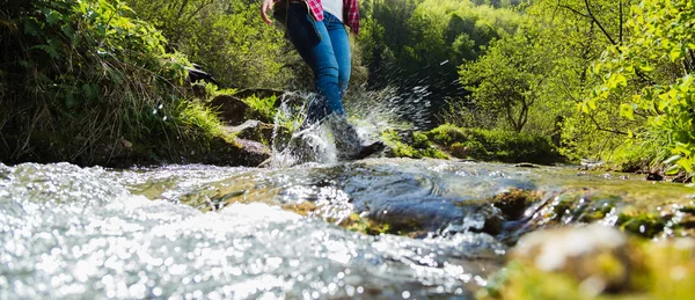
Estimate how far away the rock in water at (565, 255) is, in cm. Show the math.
Edges: (508, 261), (631, 262)
True span ≈ 14.9 cm
Apparent span = √((631 − 508)² + (262 − 261)²) = 123 px
Focal length ≈ 450 px
Depth = focal length × true span ÷ apparent span = 450 × 14.9 ÷ 123 = 54.5 cm
